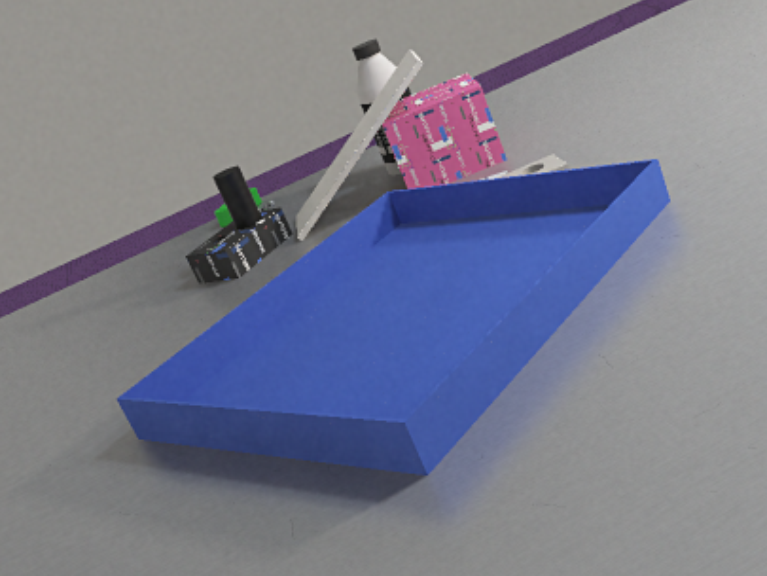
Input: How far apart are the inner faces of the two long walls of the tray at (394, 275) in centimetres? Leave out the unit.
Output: 28.6
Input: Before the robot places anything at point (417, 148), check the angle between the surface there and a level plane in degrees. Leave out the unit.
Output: 90
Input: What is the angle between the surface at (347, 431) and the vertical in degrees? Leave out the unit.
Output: 0
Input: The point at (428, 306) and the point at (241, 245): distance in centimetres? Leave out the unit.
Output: 32.5
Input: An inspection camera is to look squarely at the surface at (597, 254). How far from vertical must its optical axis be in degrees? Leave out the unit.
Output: 90
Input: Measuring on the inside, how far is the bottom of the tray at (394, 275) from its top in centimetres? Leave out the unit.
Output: 3.4
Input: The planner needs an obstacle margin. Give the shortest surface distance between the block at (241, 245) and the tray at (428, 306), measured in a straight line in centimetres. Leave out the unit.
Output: 15.1
